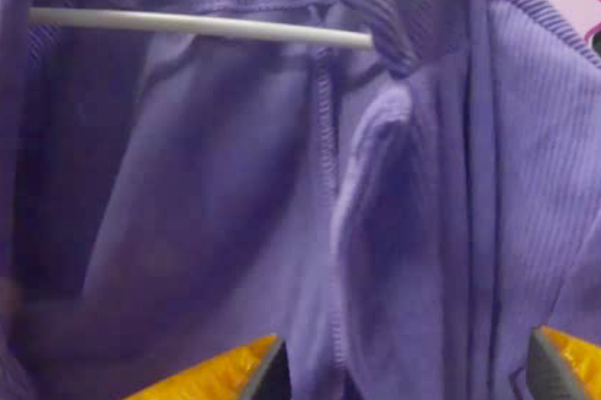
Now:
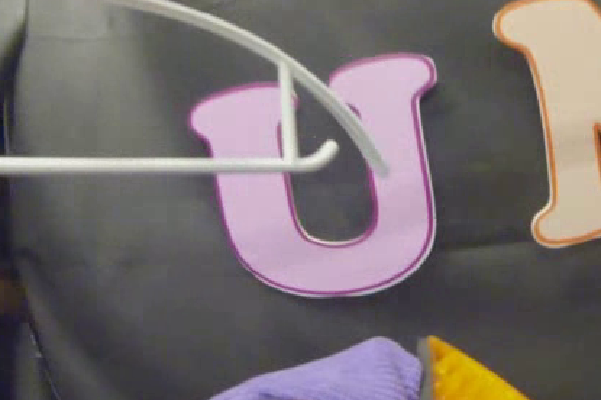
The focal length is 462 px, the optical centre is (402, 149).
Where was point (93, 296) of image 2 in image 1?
hidden
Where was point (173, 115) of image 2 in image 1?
hidden
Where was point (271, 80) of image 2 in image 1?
hidden
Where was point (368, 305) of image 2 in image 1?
hidden
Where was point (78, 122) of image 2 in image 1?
hidden
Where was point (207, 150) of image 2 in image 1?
hidden
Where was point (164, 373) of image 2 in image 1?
hidden
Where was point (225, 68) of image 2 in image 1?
out of view
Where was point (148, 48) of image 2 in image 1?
out of view
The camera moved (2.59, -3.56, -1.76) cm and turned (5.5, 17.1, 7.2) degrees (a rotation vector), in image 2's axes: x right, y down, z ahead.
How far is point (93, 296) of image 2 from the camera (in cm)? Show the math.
Match in image 1: hidden, so can't triangulate
Estimated depth: about 49.1 cm
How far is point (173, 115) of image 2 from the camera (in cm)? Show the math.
Match in image 1: hidden, so can't triangulate
Estimated depth: about 52.5 cm
